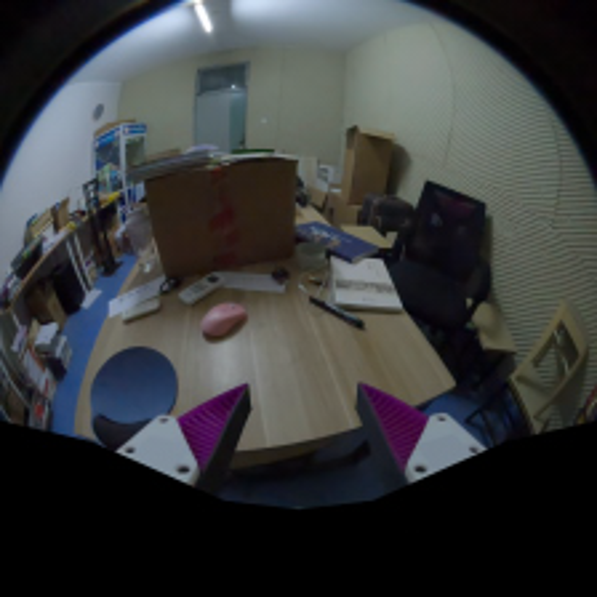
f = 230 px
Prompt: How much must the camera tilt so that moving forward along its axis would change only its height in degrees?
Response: Around 51 degrees.

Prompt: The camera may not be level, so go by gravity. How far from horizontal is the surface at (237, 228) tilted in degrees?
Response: Around 89 degrees.

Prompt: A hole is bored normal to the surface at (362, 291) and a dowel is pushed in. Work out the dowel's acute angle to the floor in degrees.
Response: Around 89 degrees.

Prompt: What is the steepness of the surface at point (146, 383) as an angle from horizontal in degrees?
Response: Around 1 degree.

